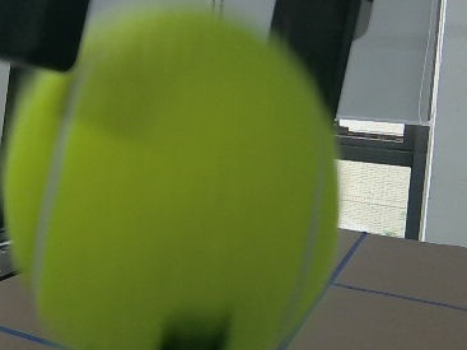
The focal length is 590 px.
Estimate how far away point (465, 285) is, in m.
0.959
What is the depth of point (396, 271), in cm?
100.2
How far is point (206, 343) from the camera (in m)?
0.131
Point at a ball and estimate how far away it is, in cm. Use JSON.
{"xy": [169, 173], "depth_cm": 12.3}
